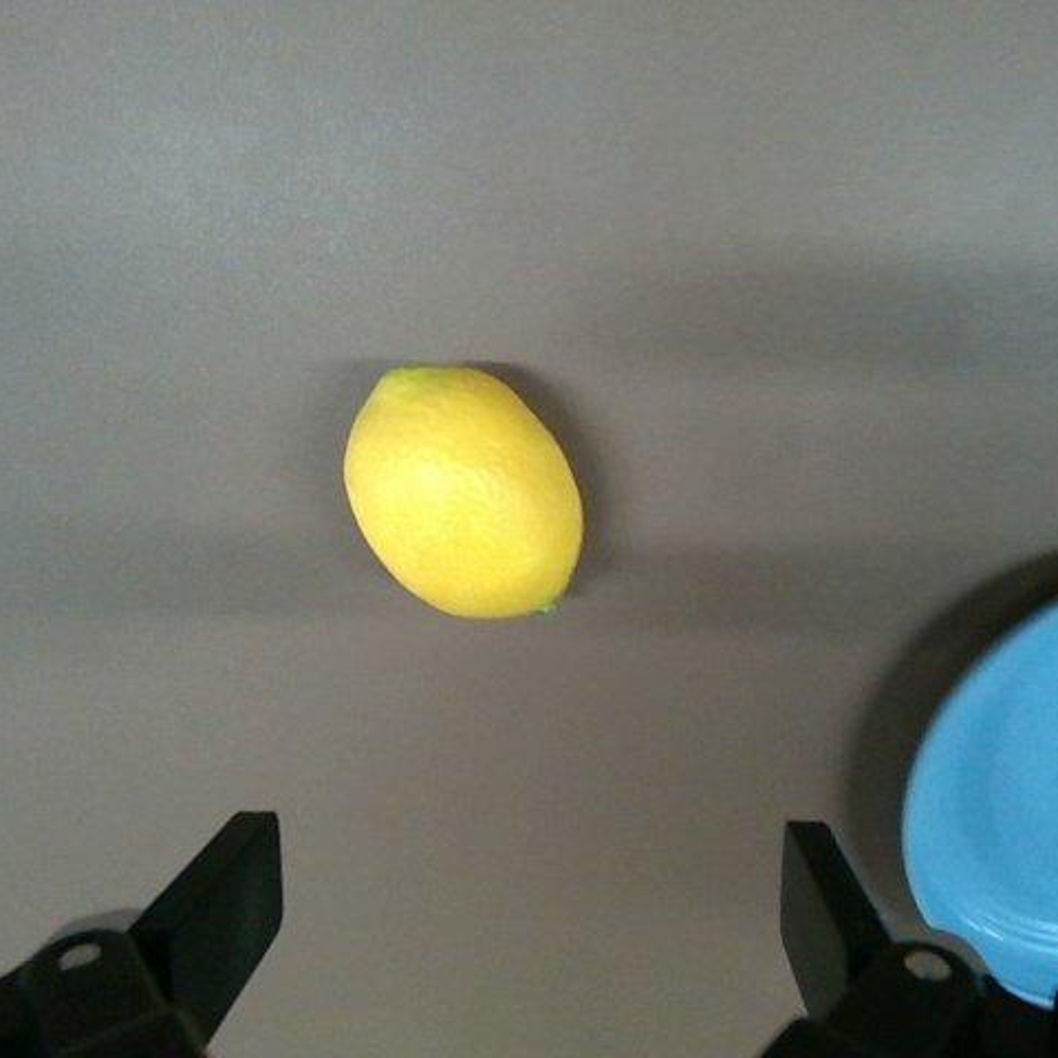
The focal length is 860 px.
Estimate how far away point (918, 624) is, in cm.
31.5
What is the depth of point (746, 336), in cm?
28.1
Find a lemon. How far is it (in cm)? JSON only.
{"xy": [459, 483], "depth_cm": 23.7}
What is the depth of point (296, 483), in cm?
29.6
